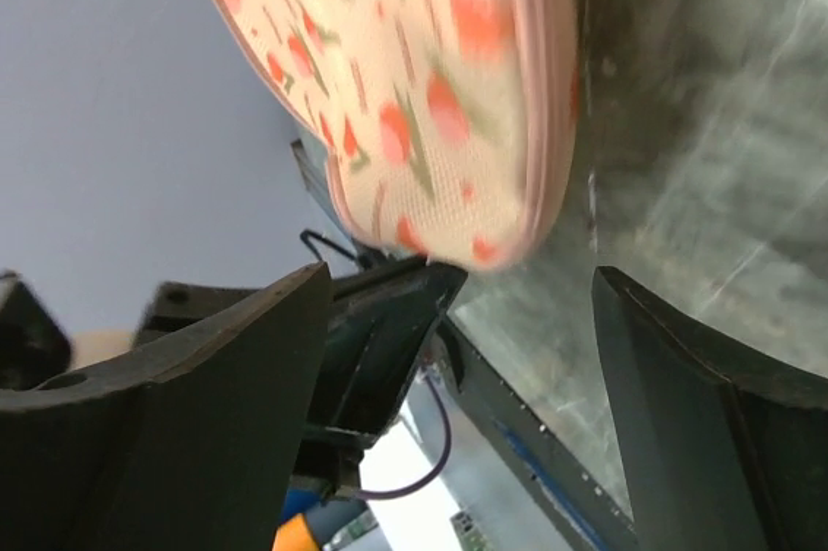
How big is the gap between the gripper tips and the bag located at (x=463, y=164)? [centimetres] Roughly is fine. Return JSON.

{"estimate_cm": 4}

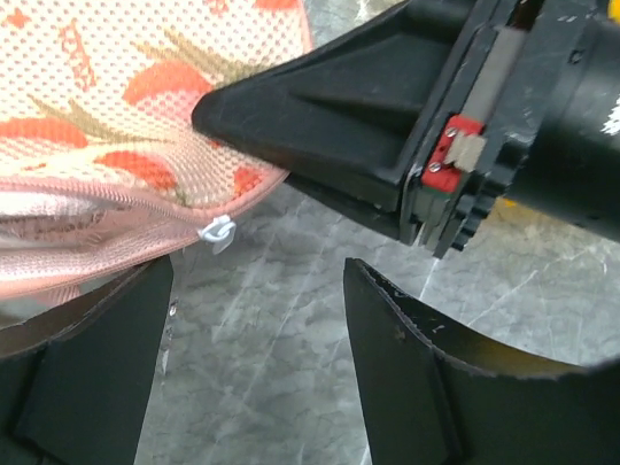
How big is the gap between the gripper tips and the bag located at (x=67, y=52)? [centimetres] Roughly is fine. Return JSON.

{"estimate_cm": 9}

